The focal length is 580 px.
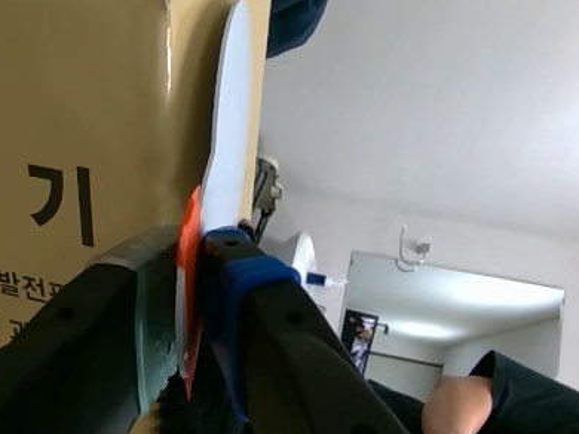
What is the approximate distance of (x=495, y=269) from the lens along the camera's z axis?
2420 mm

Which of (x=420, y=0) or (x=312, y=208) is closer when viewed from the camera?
(x=420, y=0)

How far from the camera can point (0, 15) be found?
11.2cm

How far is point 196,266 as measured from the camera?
11.7 cm

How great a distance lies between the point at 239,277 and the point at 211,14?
6.6 cm

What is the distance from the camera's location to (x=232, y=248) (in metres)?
0.11

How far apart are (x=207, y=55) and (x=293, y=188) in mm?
2414

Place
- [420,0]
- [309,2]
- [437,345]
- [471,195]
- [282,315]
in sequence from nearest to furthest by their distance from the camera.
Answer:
[282,315] < [309,2] < [420,0] < [471,195] < [437,345]

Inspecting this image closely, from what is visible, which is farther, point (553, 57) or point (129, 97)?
point (553, 57)

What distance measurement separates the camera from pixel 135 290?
9.5cm

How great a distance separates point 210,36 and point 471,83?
155.3cm

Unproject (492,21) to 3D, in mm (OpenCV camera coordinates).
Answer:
(452, -437, 1337)

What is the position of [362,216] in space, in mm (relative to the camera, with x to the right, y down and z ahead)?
(312, -2, 2536)

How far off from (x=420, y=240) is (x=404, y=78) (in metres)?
1.02

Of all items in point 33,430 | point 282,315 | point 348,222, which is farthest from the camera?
point 348,222

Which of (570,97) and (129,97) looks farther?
(570,97)

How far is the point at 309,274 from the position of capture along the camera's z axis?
242.2cm

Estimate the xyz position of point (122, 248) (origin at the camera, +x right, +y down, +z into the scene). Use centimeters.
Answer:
(-3.0, 0.6, 10.3)

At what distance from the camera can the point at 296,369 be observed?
0.251ft

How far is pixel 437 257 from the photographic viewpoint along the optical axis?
2459 mm

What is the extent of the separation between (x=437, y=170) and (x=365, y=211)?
0.51m

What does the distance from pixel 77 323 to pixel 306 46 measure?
1.56 meters

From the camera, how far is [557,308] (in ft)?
7.91
